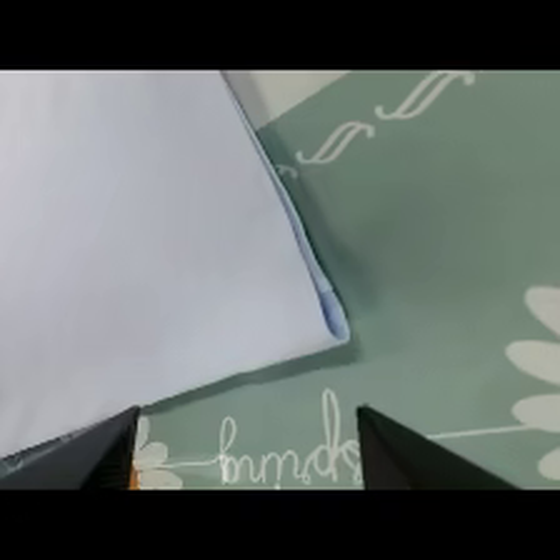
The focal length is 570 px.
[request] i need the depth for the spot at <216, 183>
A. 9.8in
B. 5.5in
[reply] A
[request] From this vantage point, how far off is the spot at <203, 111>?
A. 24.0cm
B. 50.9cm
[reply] A
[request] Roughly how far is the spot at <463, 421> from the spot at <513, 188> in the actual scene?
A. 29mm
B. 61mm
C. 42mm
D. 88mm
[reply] D
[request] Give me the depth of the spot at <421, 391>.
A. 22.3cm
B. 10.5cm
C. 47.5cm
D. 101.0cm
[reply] A
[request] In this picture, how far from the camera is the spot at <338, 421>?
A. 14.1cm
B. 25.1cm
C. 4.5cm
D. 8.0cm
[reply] B
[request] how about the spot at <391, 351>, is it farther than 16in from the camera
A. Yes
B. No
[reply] B
